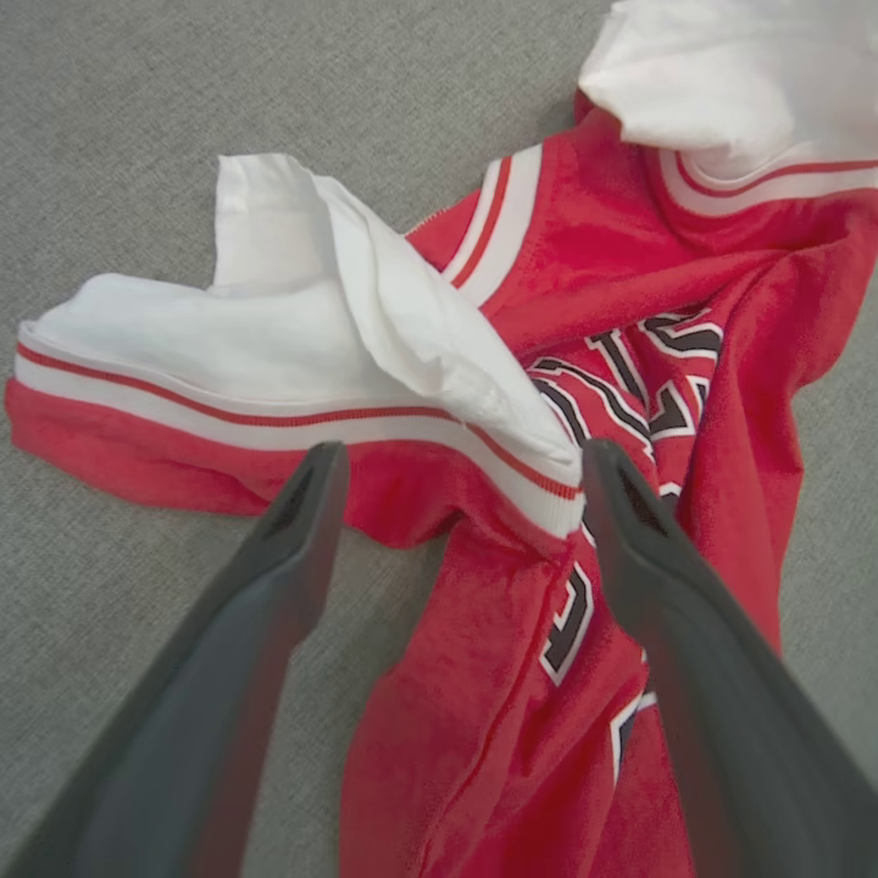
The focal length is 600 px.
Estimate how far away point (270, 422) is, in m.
0.153
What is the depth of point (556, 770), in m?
0.164
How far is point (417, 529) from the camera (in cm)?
17.5
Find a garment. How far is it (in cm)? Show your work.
Location: (620, 303)
Opposite edges: (90, 281), (798, 484)
Size in the image = √((798 - 90)² + (484 - 281)²) = 737 px
Physical size ≈ 23.5 cm
Distance from the camera = focal length · physical size / size in the image = 600 · 23.5 / 737 = 19.1 cm
